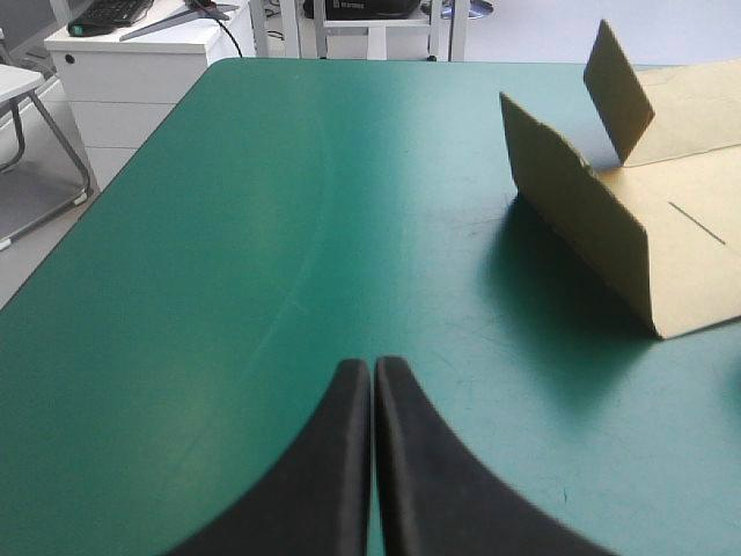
Compared with the jaws, is the box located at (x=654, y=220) on the left or the right? Tell me briefly. Answer: Right for the box.
